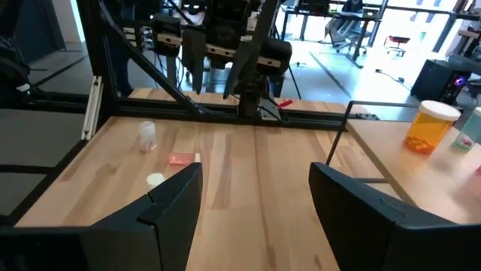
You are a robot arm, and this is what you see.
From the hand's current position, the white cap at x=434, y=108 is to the right.
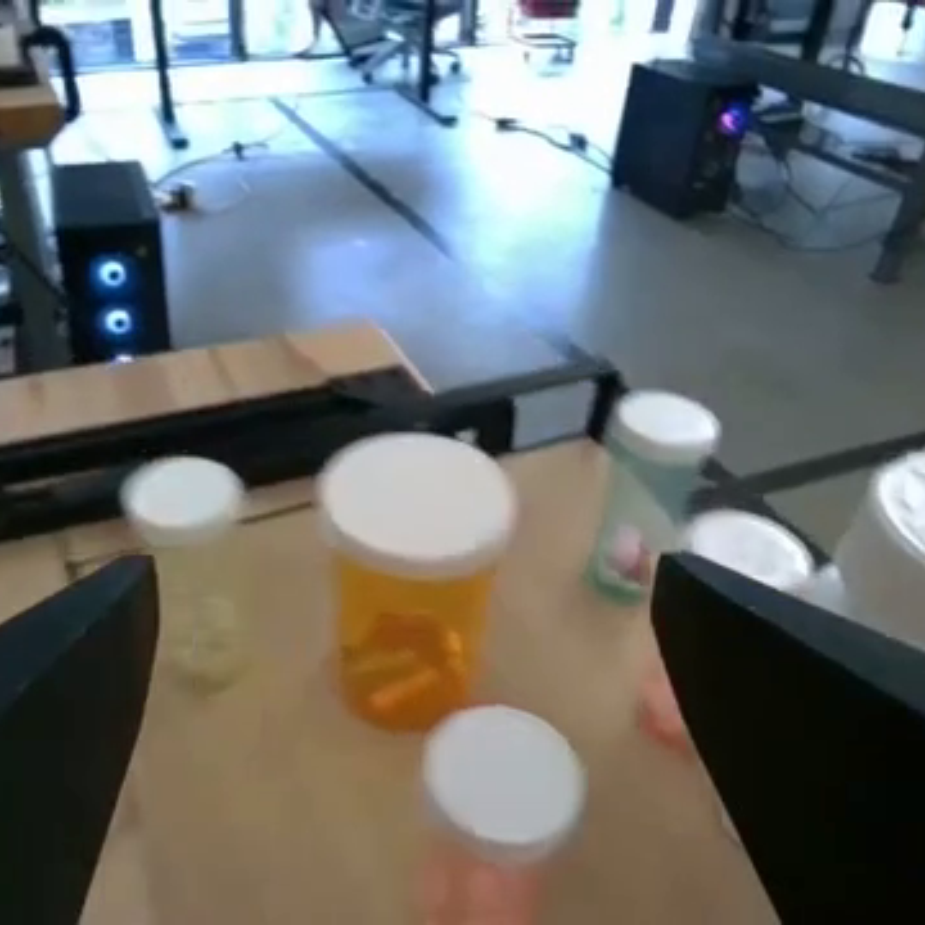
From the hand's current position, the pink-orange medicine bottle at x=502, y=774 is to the right.
